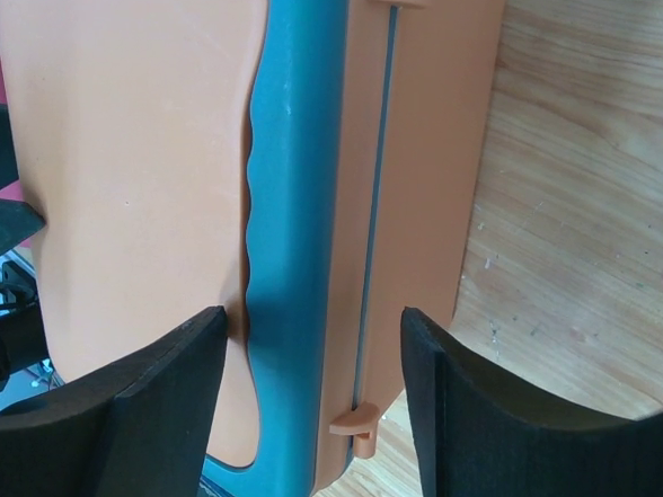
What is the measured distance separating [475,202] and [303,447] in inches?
6.23

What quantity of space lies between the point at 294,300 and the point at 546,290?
16.5 cm

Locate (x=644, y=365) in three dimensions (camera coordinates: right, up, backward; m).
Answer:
(0.151, -0.057, -0.231)

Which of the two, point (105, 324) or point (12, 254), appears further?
point (12, 254)

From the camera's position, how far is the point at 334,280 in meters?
0.14

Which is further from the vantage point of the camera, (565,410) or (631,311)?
(631,311)

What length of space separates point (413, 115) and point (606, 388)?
0.604 ft

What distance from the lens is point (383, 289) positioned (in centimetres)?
16.3

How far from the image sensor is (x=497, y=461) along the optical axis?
61 mm

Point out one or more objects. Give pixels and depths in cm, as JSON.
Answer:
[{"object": "handle", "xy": [292, 211], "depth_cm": 12.6}]

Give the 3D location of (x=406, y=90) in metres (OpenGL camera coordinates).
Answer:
(0.022, 0.047, -0.144)

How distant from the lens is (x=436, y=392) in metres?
0.10

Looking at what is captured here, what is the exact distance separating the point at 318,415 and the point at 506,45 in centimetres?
18.7

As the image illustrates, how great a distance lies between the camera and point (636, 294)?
225 millimetres

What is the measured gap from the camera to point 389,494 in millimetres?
344

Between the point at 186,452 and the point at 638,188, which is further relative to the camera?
the point at 638,188

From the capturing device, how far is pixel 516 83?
230 millimetres

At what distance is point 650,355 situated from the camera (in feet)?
0.75
